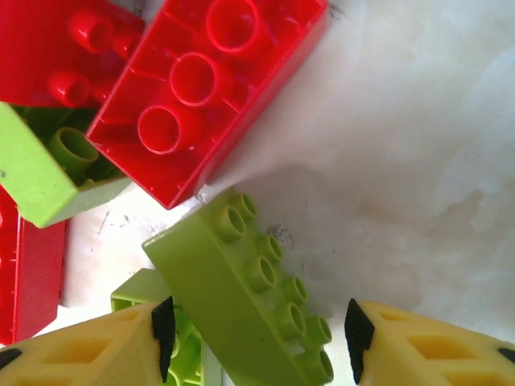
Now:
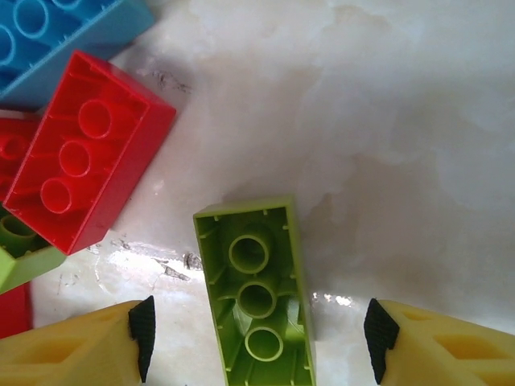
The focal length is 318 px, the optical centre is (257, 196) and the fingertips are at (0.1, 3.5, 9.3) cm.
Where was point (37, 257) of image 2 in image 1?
[99, 189]
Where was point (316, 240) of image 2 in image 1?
[443, 243]
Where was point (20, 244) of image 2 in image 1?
[79, 168]
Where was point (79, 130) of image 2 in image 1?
[205, 38]
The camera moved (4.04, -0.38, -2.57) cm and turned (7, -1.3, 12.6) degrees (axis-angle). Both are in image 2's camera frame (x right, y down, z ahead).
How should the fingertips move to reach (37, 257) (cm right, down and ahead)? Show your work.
In image 1: (99, 189)
Lens distortion: small
Corrected for the turn = (99, 189) rotated by (-7, 1.3, -12.6) degrees = (113, 261)
Shift in x = 113 - 37 = 76 px
Pixels from centre = 113 - 257 = -144 px
Depth = (focal length · move right - pixels from centre · move ahead) / shift = (318 · 4.04 - (-144) · (-2.57)) / 76 = (1284.72 - 370.08) / 76 = 914.64 / 76 = 12.0 cm
Right of the camera = (x - centre x) · depth / focal length = (37 - 257) · 12.0 / 318 = -8.3 cm
Down from the camera = (y - centre y) · depth / focal length = (257 - 196) · 12.0 / 318 = 2.3 cm
From the fingertips = (right, down, depth) - fingertips = (-8.3, 2.3, 12.0) - (0.1, 3.5, 9.3) = (-8.4, -1.2, 2.7) cm
Between the fingers? no
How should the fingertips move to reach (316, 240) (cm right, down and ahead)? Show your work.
In image 1: (443, 243)
Lens distortion: small
Corrected for the turn = (443, 243) rotated by (-7, 1.3, -12.6) degrees = (467, 240)
Shift in x = 467 - 316 = 151 px
Pixels from centre = 467 - 257 = 210 px
Depth = (focal length · move right - pixels from centre · move ahead) / shift = (318 · 4.04 - 210 · (-2.57)) / 151 = (1284.72 - (-539.7)) / 151 = 1824.42 / 151 = 12.1 cm
Right of the camera = (x - centre x) · depth / focal length = (316 - 257) · 12.1 / 318 = 2.2 cm
Down from the camera = (y - centre y) · depth / focal length = (240 - 196) · 12.1 / 318 = 1.7 cm
From the fingertips = (right, down, depth) - fingertips = (2.2, 1.7, 12.1) - (0.1, 3.5, 9.3) = (2.1, -1.8, 2.8) cm
Between the fingers? no
